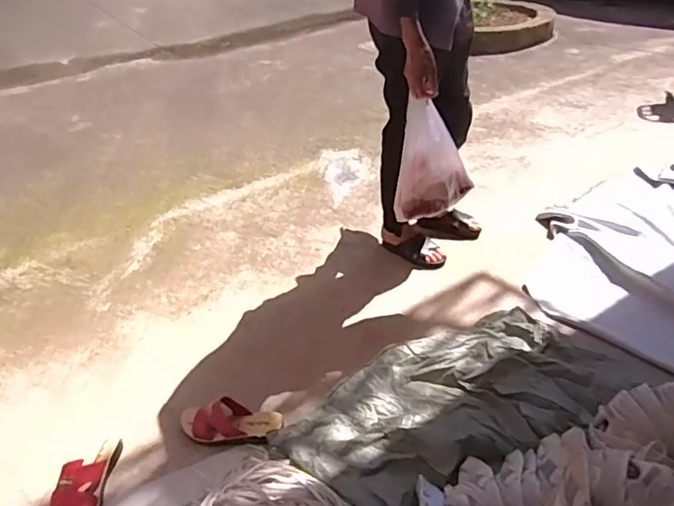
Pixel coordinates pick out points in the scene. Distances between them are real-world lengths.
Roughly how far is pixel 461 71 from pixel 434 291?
61.7cm

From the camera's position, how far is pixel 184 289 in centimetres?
163.5

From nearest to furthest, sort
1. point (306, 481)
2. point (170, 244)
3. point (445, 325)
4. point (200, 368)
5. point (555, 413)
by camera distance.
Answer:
1. point (306, 481)
2. point (555, 413)
3. point (200, 368)
4. point (445, 325)
5. point (170, 244)

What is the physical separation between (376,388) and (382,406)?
2.34 inches

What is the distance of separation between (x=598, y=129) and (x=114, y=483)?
2.518 m

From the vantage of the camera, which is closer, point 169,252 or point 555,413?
point 555,413

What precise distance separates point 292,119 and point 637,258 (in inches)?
72.11

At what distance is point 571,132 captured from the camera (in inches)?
102.17

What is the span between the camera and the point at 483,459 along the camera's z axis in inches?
41.46

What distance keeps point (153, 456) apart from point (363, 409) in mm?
453

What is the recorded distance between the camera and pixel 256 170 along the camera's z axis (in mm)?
2324

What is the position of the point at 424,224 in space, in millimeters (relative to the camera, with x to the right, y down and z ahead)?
(296, -96, 1841)

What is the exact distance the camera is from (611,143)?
2457 mm

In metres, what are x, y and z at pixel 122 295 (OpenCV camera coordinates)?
(-0.632, 0.124, 1.609)

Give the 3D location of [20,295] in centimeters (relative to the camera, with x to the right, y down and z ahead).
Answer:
(-94.7, 12.8, 163.5)

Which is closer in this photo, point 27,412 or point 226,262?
point 27,412

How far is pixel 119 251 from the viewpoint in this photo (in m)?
1.811

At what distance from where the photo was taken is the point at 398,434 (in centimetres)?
111.0

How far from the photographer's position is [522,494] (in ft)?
2.970

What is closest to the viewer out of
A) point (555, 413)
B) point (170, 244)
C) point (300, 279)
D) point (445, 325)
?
point (555, 413)

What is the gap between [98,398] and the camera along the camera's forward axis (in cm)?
129.7

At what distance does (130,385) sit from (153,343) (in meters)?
0.143

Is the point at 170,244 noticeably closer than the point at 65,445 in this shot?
No
